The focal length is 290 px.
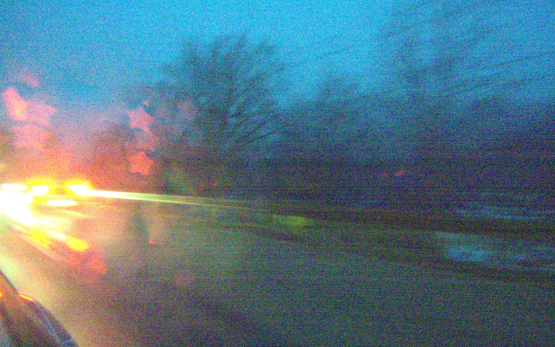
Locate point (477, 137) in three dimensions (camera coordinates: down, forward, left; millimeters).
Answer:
(-2316, 19479, -13825)

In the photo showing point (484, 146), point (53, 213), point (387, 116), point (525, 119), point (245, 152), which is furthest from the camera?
point (245, 152)

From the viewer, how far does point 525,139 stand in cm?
1624

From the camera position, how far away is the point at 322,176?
2215 cm

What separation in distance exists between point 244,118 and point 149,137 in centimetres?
1604

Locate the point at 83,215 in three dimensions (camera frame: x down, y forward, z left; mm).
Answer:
(1399, 9717, 6394)

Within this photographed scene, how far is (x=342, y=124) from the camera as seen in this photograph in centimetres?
2482

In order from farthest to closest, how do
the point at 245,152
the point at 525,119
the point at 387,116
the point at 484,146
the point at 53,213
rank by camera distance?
the point at 245,152 > the point at 387,116 > the point at 525,119 > the point at 484,146 > the point at 53,213

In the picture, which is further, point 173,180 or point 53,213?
point 173,180

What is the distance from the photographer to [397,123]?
20.1 m

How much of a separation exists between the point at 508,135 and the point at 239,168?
22.0 metres

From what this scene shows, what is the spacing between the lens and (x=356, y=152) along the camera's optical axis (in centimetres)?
2380

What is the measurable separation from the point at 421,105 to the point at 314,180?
9.00 m

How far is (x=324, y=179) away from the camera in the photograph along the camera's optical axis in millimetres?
22332

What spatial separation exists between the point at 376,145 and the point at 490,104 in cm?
914

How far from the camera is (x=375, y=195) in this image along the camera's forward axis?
21.3 metres

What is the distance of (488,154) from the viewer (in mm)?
19947

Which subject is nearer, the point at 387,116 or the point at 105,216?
the point at 105,216

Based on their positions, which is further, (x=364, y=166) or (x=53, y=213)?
(x=364, y=166)

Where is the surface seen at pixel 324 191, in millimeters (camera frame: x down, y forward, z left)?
(1384, 21139, -3767)

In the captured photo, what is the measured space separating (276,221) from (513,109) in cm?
1774

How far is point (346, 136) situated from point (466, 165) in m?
8.22

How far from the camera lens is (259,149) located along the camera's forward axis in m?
36.5
